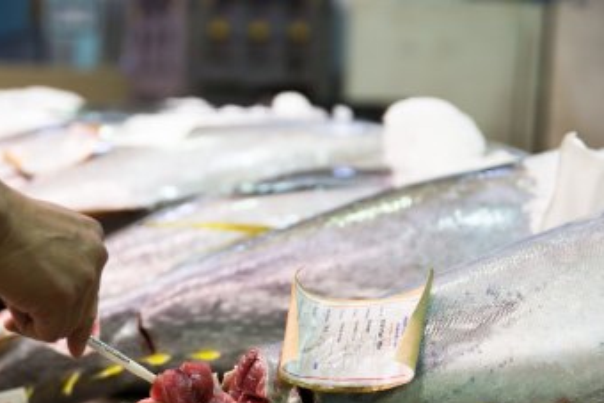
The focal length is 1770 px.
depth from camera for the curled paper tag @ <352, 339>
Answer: 1.31 metres
